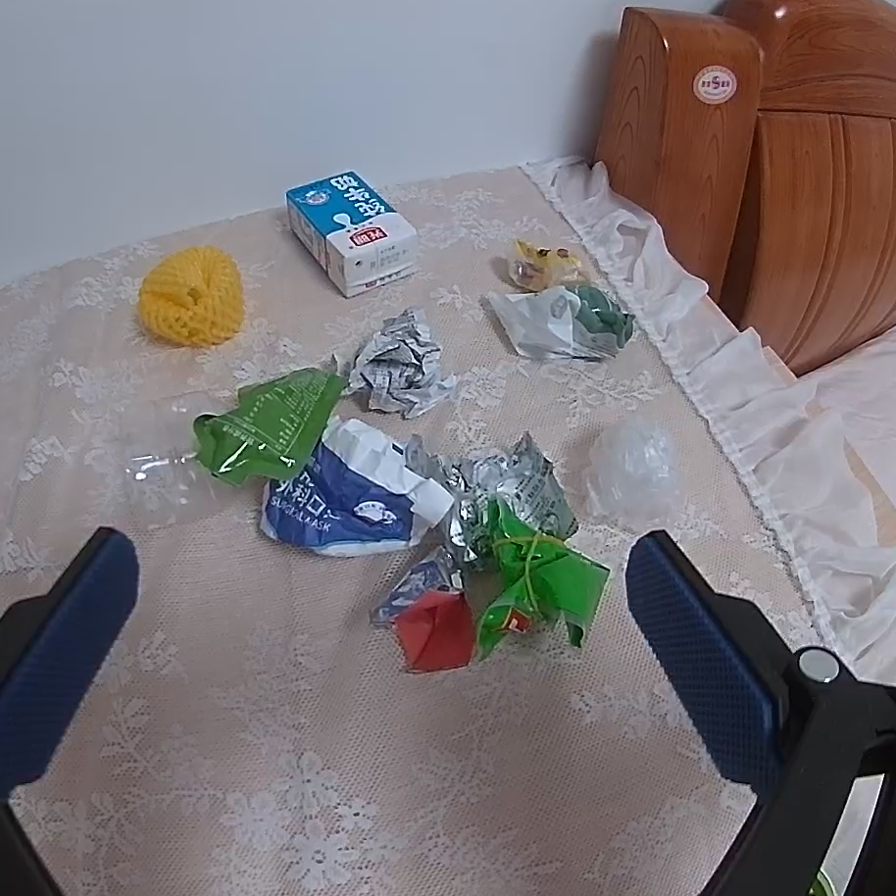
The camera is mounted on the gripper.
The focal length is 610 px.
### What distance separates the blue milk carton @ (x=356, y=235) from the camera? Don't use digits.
Forty-four centimetres.

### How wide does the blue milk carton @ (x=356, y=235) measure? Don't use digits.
Seven centimetres.

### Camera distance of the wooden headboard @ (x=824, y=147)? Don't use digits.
Fifty-one centimetres.

